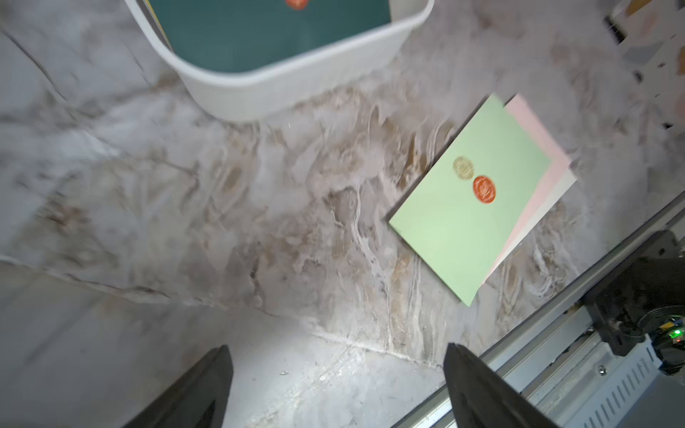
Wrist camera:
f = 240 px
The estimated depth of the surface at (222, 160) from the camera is 21.2 cm.
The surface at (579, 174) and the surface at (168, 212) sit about 49.0 cm from each other.
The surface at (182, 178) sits 20.0 cm from the camera.
